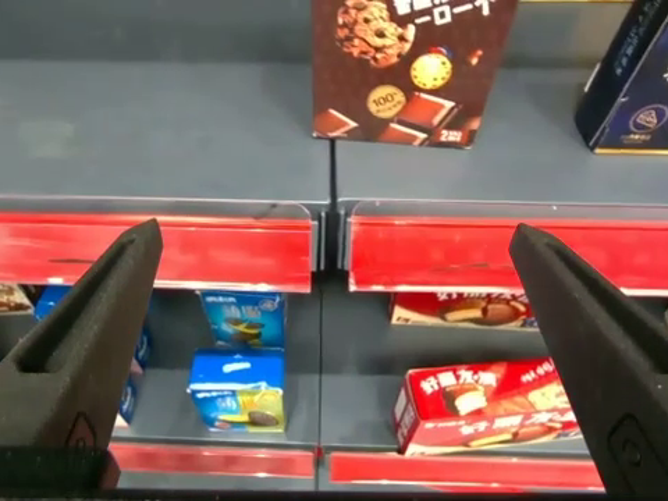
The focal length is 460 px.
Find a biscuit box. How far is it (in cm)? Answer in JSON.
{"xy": [407, 70], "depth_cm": 22.8}
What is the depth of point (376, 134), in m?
0.256
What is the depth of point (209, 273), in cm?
23.9
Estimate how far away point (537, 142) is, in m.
0.258
